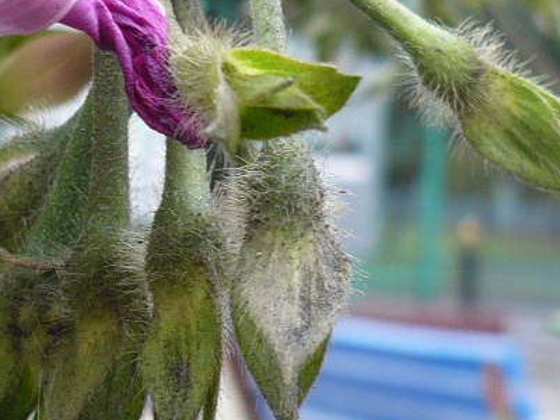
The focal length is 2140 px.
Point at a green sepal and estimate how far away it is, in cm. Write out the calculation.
Position in the image: (283, 91)
Endpoints: (230, 84), (347, 100)
Span in pixels = √((347 - 230)² + (100 - 84)²) = 118 px
Actual span ≈ 1.3 cm
Distance from the camera = focal length · actual span / span in pixels = 2140 · 1.3 / 118 = 23.6 cm
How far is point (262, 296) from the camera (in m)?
0.252
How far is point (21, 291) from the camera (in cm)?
26.7
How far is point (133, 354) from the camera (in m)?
0.264
